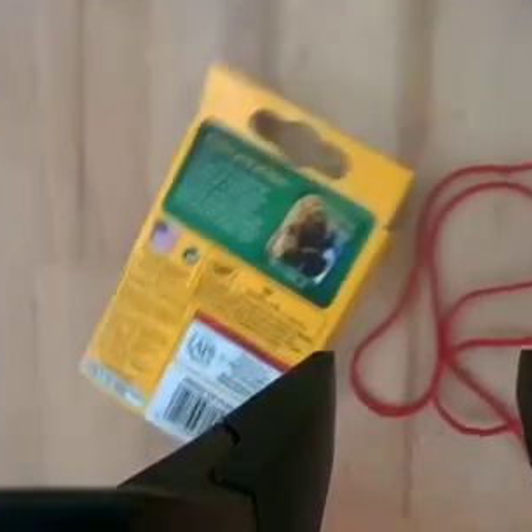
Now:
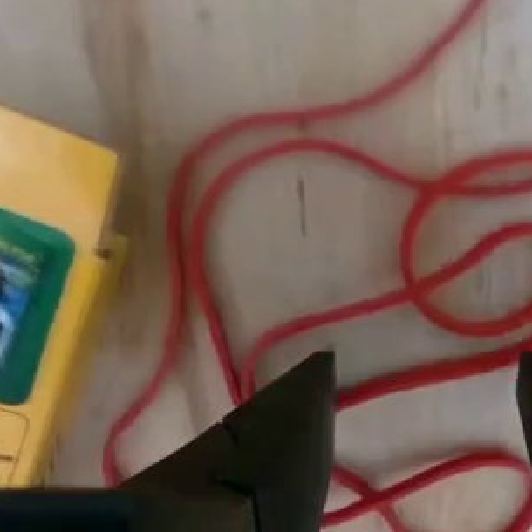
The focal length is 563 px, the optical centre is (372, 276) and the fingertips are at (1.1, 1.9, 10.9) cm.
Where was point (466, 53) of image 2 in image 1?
out of view
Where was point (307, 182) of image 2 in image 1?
[500, 207]
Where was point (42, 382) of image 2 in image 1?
[339, 298]
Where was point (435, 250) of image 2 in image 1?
out of view
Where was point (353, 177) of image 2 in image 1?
[528, 206]
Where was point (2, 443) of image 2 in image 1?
[309, 330]
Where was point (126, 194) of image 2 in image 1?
[406, 199]
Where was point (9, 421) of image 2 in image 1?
[317, 317]
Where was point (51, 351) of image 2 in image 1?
[348, 280]
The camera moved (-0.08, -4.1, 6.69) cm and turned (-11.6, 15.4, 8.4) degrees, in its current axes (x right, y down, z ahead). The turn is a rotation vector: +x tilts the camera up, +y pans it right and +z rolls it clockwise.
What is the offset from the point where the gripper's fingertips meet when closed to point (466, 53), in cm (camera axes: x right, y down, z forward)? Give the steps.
In image 1: out of view, so can't triangulate
Estimated depth ≈ 9.4 cm
Right of the camera = (x - centre x) · depth / focal length = (466 - 372) · 9.4 / 563 = 1.6 cm
Down from the camera = (y - centre y) · depth / focal length = (53 - 276) · 9.4 / 563 = -3.7 cm
Offset = (right, down, depth) - fingertips = (1.6, -3.7, 9.4) - (1.1, 1.9, 10.9) = (0.5, -5.6, -1.5) cm
Is that point where the fingertips would close? no
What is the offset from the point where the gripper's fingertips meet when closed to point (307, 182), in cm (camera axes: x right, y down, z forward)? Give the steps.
In image 1: (500, 207)
Lens distortion: small
With the camera's turn undone = (500, 207) rotated by (11.6, -15.4, -8.4) degrees = (329, 82)
Disparity in y = 82 - 182 = -100 px
Pixels from centre = 82 - 276 = -194 px
Depth = (focal length · move down - pixels from centre · move ahead) / disparity = (563 · (-4.1) - (-194) · 6.69) / (-100) = (-2308.3 - (-1297.86)) / (-100) = -1010.44 / (-100) = 10.1 cm
Right of the camera = (x - centre x) · depth / focal length = (307 - 372) · 10.1 / 563 = -1.2 cm
Down from the camera = (y - centre y) · depth / focal length = (182 - 276) · 10.1 / 563 = -1.7 cm
Offset = (right, down, depth) - fingertips = (-1.2, -1.7, 10.1) - (1.1, 1.9, 10.9) = (-2.3, -3.6, -0.8) cm
Is that point where the fingertips would close? no
